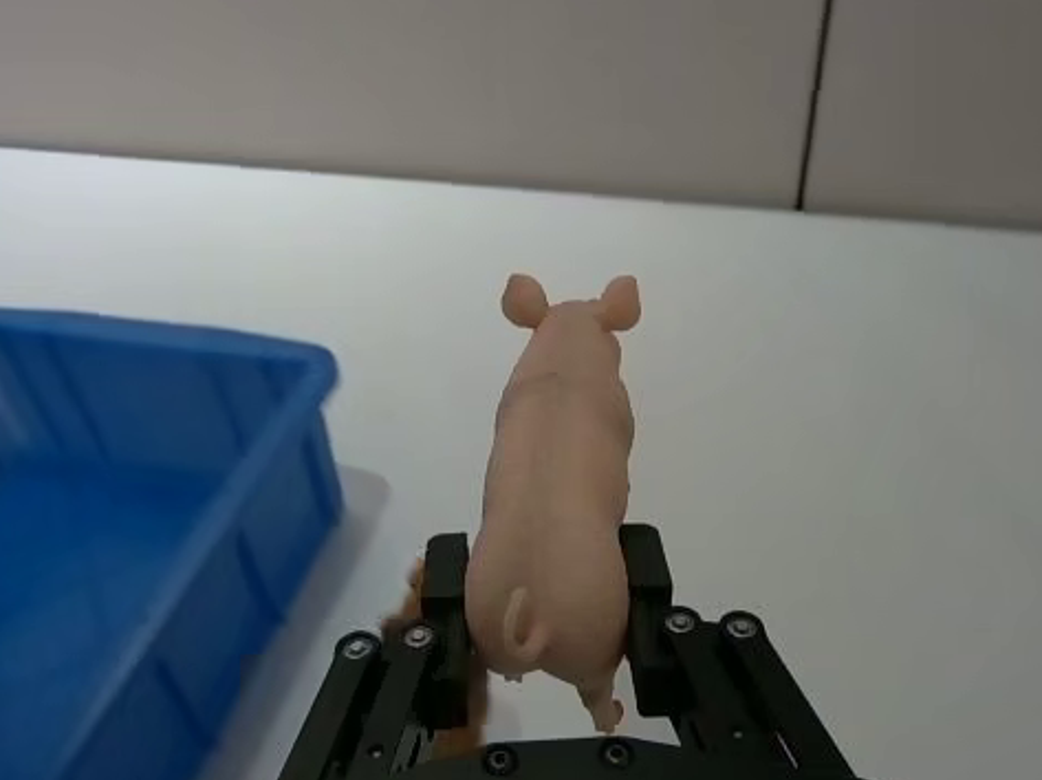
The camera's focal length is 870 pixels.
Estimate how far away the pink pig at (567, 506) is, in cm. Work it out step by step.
Real size ≈ 2.7 cm
Opposite edges: (482, 503), (625, 509)
Apparent size = √((625 - 482)² + (509 - 503)²) = 143 px
Depth = focal length × real size / apparent size = 870 × 2.7 / 143 = 16.4 cm
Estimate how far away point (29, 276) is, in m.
0.508
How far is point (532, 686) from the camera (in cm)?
28.7
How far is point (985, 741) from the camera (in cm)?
26.1
